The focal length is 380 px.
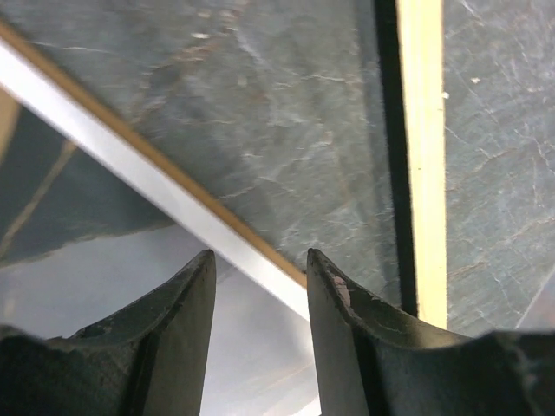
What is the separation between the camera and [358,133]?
0.524ft

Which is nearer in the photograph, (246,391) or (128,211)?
(128,211)

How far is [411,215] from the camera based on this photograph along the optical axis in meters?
0.184

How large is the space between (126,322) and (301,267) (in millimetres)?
118

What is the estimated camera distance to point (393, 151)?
166mm

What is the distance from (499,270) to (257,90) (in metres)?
0.167

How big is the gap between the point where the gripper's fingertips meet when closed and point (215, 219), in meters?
0.029

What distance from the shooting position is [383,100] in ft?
0.508

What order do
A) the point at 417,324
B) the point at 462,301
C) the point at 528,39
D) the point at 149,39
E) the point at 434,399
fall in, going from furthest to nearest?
the point at 462,301 > the point at 528,39 > the point at 149,39 > the point at 417,324 > the point at 434,399

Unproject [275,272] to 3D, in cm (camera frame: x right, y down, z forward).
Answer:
(-0.1, 3.1, 18.3)

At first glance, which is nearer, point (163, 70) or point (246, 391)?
point (163, 70)

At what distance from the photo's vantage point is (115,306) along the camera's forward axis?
0.176 m

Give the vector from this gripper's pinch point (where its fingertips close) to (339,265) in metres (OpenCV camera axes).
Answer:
(0.038, 0.010, 0.041)

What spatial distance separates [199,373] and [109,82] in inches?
4.13

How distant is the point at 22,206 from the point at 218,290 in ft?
0.302

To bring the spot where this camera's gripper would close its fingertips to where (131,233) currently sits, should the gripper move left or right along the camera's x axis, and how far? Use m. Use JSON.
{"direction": "left", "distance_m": 0.056}

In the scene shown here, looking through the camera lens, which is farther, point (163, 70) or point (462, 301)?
point (462, 301)

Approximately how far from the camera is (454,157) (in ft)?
0.568

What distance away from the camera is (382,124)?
0.160m

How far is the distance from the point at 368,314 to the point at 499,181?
0.137 metres

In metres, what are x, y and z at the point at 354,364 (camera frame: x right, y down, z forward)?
(0.014, 0.028, 0.068)

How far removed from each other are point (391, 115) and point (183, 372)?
127 millimetres

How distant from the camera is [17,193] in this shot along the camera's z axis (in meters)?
0.145

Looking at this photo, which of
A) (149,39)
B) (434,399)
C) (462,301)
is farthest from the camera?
(462,301)

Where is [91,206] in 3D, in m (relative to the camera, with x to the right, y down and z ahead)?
(-0.077, -0.001, 0.152)

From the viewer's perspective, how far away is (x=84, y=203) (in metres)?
0.151

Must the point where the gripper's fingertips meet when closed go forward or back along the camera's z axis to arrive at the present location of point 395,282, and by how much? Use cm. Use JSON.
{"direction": "forward", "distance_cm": 5.3}
